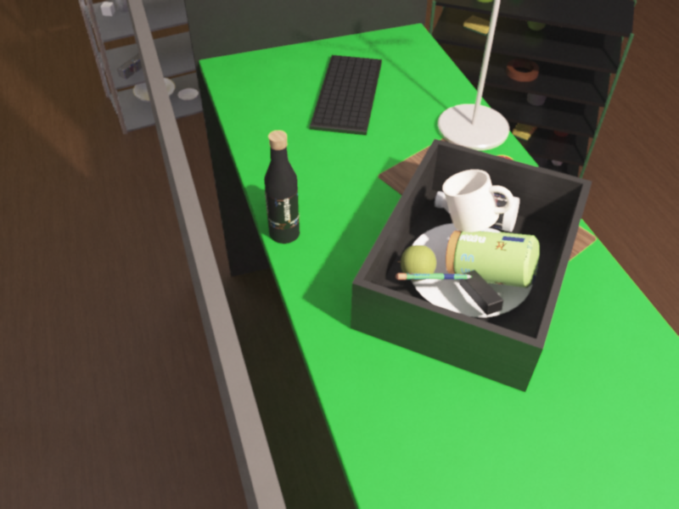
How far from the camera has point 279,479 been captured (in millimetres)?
1829

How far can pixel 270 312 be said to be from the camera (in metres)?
2.21

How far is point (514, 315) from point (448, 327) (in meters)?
0.19

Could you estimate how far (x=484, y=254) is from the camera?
1.12m

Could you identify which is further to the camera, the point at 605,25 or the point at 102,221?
the point at 102,221

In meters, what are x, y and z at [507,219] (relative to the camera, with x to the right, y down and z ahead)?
(0.306, -0.064, 1.227)

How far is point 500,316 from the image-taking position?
115.3cm

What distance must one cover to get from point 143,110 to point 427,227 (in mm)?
2027

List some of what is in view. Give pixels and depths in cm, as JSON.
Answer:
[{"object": "mug", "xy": [475, 204], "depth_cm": 112.3}, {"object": "block", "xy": [481, 293], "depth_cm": 109.1}]

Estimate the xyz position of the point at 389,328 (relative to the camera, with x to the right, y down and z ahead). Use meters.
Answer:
(0.080, 0.120, 1.091)

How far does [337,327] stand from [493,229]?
14.25 inches

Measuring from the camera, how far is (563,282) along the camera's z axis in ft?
3.98

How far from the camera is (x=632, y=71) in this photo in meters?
3.21

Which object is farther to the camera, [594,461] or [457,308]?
[457,308]

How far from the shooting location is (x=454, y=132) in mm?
1481

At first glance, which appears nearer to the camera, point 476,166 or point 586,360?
point 586,360

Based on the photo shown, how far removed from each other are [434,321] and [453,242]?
0.19m

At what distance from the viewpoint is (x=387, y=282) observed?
3.949 feet
